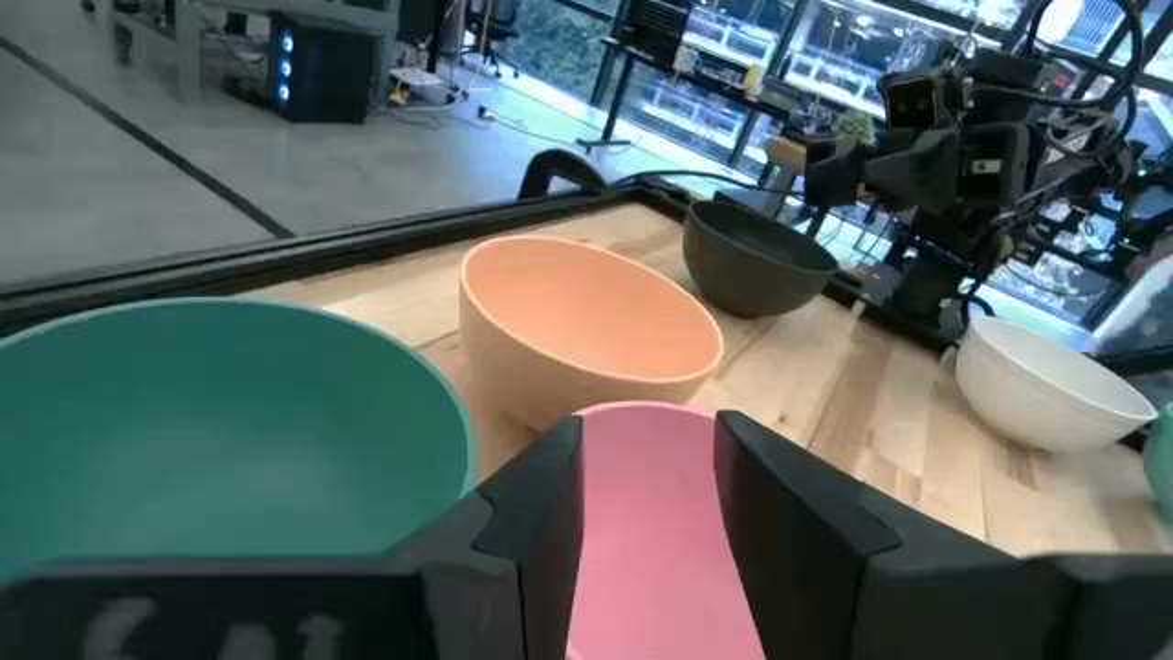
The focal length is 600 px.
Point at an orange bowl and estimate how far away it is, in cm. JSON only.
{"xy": [589, 332], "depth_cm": 39.6}
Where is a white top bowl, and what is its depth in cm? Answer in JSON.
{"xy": [1040, 391], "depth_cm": 47.3}
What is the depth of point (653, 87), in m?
4.699
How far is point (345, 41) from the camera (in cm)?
326.2
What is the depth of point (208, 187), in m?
2.265
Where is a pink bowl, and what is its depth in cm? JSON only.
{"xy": [662, 607], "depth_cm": 26.0}
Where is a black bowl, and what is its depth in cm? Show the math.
Position in the image: (763, 268)
Endpoints: (683, 237), (814, 294)
Apparent size = sqrt((814 - 683)^2 + (294 - 237)^2) = 143 px
Real size ≈ 12.9 cm
Distance = focal length * real size / apparent size = 600 * 12.9 / 143 = 54.1 cm
